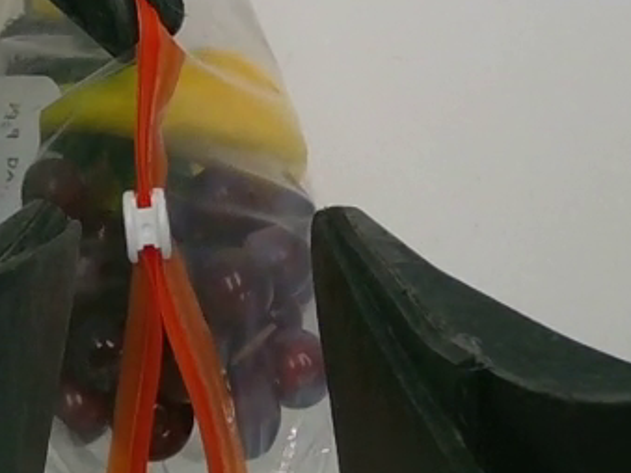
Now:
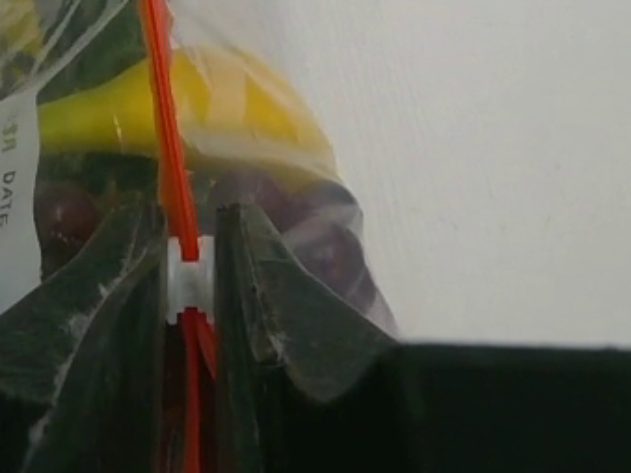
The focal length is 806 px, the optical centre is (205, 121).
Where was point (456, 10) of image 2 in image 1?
[364, 51]
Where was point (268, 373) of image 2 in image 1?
on the gripper
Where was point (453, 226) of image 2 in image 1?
hidden
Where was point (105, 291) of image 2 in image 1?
on the gripper
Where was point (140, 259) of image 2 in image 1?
on the gripper
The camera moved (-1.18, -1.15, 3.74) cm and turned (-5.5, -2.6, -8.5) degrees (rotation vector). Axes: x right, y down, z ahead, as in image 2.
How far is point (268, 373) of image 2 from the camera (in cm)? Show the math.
In image 1: it moves with the camera, so can't triangulate
Depth ≈ 7.0 cm
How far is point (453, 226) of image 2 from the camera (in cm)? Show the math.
In image 1: hidden, so can't triangulate
Depth ≈ 41.2 cm
